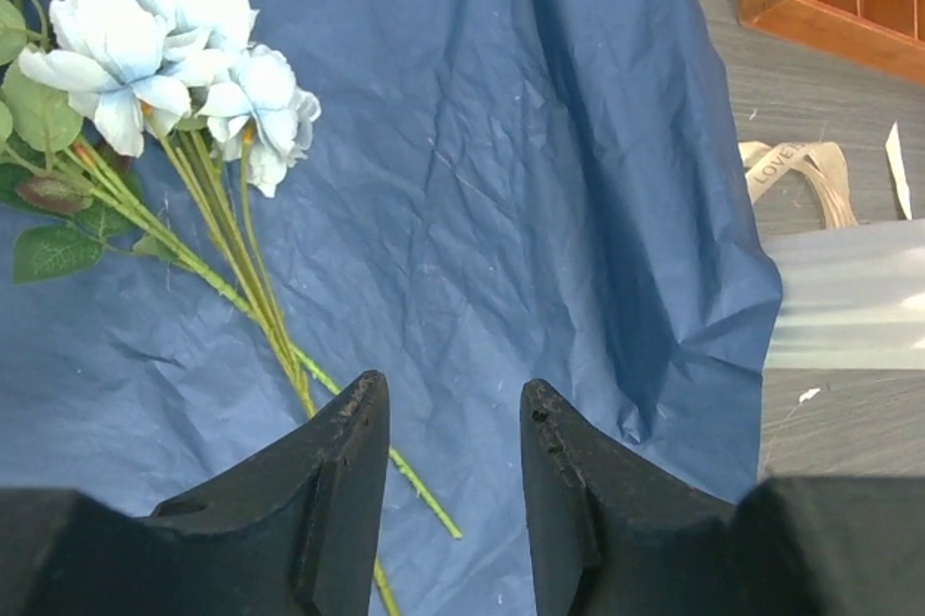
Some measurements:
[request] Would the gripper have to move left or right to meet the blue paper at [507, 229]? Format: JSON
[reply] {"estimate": "right"}
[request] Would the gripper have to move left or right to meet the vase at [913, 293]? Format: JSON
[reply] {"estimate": "right"}
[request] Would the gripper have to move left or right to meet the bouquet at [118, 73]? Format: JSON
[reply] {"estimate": "left"}
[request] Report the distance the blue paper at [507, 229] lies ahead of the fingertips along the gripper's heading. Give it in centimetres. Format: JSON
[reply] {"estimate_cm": 23.2}
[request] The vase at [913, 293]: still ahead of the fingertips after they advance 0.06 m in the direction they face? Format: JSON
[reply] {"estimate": true}
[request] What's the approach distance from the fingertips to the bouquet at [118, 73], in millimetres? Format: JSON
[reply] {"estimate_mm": 161}
